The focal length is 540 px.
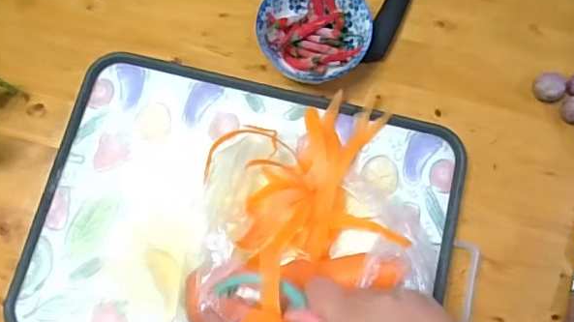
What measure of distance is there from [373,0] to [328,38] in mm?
76

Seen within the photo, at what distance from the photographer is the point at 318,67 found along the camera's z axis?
21.13 inches

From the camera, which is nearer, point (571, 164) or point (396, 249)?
point (396, 249)

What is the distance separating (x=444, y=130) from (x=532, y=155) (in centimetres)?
9.5

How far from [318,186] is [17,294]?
0.951 feet

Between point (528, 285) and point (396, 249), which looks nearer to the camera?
point (396, 249)

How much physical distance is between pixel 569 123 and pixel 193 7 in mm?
409

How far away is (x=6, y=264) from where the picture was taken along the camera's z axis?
52.4cm

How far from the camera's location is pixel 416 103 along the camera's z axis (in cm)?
55.6

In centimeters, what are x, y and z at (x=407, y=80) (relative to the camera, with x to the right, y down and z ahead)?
(12.6, -8.4, 55.9)

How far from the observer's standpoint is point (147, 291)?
50.3 cm

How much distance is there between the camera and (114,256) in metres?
0.51

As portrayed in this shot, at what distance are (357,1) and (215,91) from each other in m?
0.17

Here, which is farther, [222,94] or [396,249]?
[222,94]

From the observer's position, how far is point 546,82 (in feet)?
1.74

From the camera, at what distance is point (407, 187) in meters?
0.52

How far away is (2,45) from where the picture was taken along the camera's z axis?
22.47 inches

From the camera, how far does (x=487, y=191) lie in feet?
1.76

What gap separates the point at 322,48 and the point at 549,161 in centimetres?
25.2

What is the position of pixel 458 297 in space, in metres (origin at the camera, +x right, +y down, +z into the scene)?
(0.160, 0.127, 0.512)

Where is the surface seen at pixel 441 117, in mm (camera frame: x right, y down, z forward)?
(159, -45, 552)
